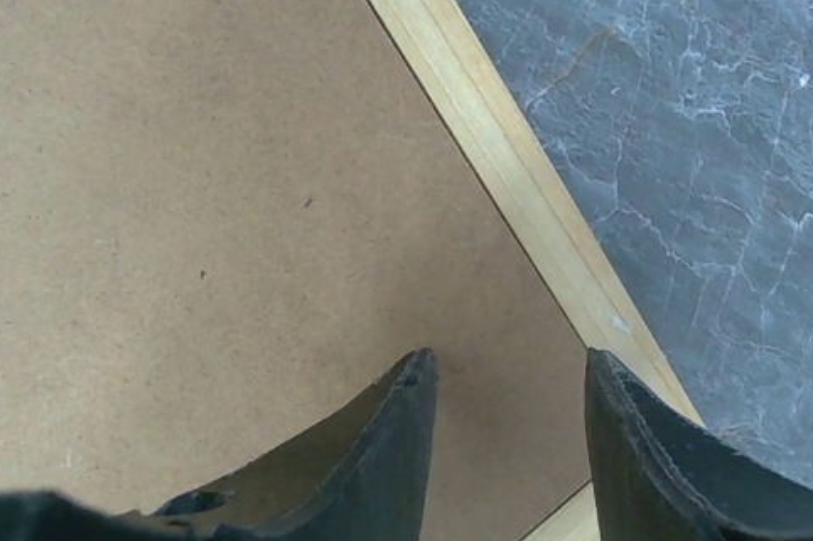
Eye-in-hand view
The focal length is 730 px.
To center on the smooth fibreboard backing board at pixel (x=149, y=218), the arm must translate left.
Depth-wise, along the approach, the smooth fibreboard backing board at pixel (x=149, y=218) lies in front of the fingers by 1.2 centimeters.
